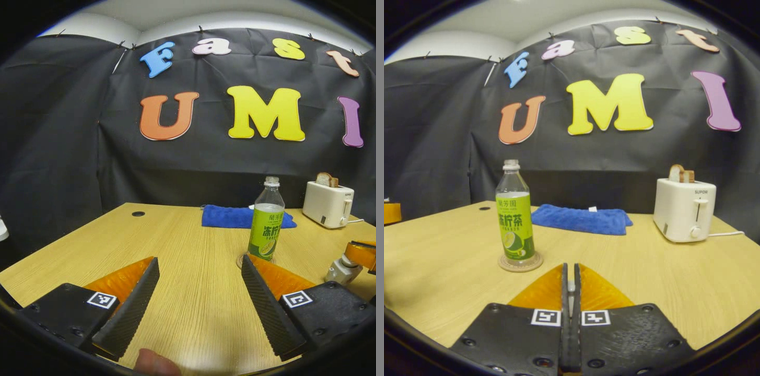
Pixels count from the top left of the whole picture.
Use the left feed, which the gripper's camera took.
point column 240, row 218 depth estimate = 540 mm
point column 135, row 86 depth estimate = 699 mm
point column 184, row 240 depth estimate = 413 mm
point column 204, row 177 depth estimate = 679 mm
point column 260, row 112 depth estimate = 593 mm
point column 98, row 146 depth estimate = 738 mm
